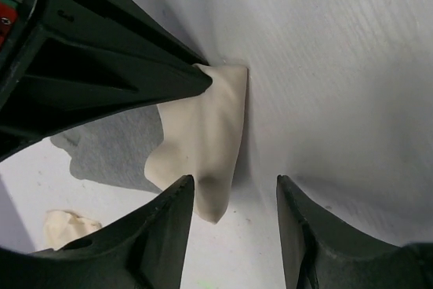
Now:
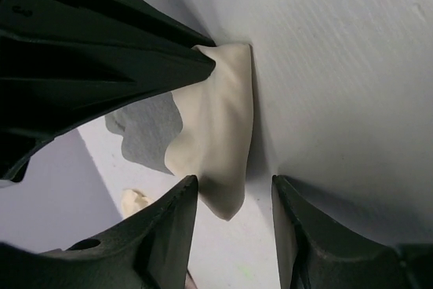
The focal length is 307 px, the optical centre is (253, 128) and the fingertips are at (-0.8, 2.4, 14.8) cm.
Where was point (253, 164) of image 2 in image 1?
[236, 177]
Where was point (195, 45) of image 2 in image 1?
[195, 63]
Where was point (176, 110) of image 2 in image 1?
[158, 123]
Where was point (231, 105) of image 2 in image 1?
[226, 117]
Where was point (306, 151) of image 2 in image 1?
[293, 165]
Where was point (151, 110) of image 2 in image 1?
[123, 123]
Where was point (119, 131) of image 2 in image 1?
[67, 146]
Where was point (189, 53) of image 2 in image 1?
[192, 69]
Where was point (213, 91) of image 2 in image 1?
[209, 104]
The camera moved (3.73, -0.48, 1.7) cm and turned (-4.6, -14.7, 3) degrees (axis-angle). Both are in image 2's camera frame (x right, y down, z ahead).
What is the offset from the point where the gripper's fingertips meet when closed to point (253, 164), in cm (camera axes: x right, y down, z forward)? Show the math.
Match in image 1: (236, 177)
Lens distortion: small
Corrected for the turn = (236, 177) rotated by (4.6, 14.7, -3) degrees = (317, 151)
Parallax in x = 317 − 253 = 64 px
Pixels from centre = 317 − 253 = 64 px
Depth = (focal length × move right − pixels from centre × move ahead) ÷ parallax = (307 × 3.73 − 64 × 1.7) ÷ 64 = (1145.11 − 108.8) ÷ 64 = 1036.31 ÷ 64 = 16.2 cm
Right of the camera = (x − centre x) × depth ÷ focal length = (253 − 253) × 16.2 ÷ 307 = 0.0 cm
Down from the camera = (y − centre y) × depth ÷ focal length = (164 − 128) × 16.2 ÷ 307 = 1.9 cm
From the fingertips = (right, down, depth) − fingertips = (0.0, 1.9, 16.2) − (-0.8, 2.4, 14.8) = (0.8, -0.5, 1.4) cm
Between the fingers? maybe
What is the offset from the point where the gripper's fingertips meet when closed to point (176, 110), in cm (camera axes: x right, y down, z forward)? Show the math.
Match in image 1: (158, 123)
Lens distortion: small
Corrected for the turn = (158, 123) rotated by (4.6, 14.7, -3) degrees = (239, 102)
Parallax in x = 239 − 176 = 63 px
Pixels from centre = 239 − 253 = -14 px
Depth = (focal length × move right − pixels from centre × move ahead) ÷ parallax = (307 × 3.73 − (-14) × 1.7) ÷ 63 = (1145.11 − (-23.8)) ÷ 63 = 1168.91 ÷ 63 = 18.6 cm
Right of the camera = (x − centre x) × depth ÷ focal length = (176 − 253) × 18.6 ÷ 307 = -4.7 cm
Down from the camera = (y − centre y) × depth ÷ focal length = (110 − 128) × 18.6 ÷ 307 = -1.1 cm
From the fingertips = (right, down, depth) − fingertips = (-4.7, -1.1, 18.6) − (-0.8, 2.4, 14.8) = (-3.9, -3.5, 3.8) cm
Between the fingers? no
